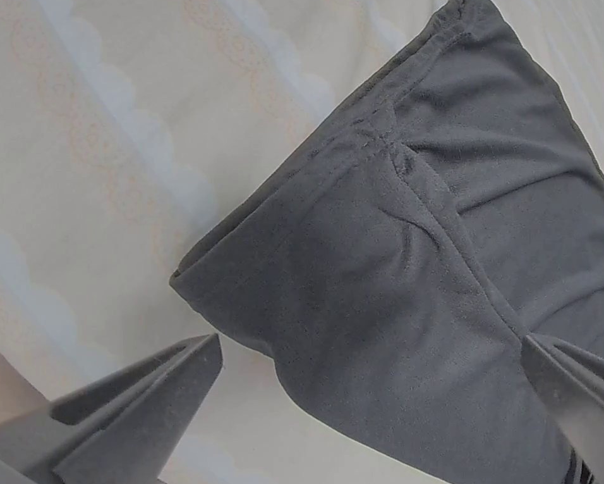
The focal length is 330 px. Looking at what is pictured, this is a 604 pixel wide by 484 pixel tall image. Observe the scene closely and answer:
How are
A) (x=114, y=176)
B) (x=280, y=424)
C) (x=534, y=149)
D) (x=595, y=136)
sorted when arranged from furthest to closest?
(x=595, y=136), (x=534, y=149), (x=280, y=424), (x=114, y=176)

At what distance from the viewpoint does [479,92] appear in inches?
7.41

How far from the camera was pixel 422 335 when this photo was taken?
0.164 m

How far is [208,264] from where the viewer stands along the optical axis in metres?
0.134

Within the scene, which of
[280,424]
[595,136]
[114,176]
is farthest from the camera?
[595,136]

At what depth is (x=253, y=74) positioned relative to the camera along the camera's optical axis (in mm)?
147

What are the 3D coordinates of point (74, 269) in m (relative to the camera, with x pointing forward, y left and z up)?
(0.123, 0.091, -0.014)

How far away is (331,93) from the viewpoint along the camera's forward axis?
0.525 ft

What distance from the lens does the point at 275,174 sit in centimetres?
14.9

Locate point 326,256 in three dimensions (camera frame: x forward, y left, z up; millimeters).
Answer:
(148, -11, -7)

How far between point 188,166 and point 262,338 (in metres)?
0.078

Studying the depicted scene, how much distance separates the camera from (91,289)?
4.95 inches

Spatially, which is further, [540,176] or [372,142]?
[540,176]

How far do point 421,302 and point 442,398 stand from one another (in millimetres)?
61

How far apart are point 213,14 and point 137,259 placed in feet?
0.390

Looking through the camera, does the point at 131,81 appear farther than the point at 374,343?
No

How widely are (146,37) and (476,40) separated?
0.214m

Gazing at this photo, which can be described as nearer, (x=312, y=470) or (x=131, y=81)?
(x=131, y=81)

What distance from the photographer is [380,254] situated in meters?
0.156

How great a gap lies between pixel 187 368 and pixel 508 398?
210 mm

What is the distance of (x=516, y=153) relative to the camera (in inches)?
7.82

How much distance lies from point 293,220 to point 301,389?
75 millimetres

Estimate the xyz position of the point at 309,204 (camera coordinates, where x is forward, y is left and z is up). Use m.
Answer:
(0.147, -0.003, 0.017)
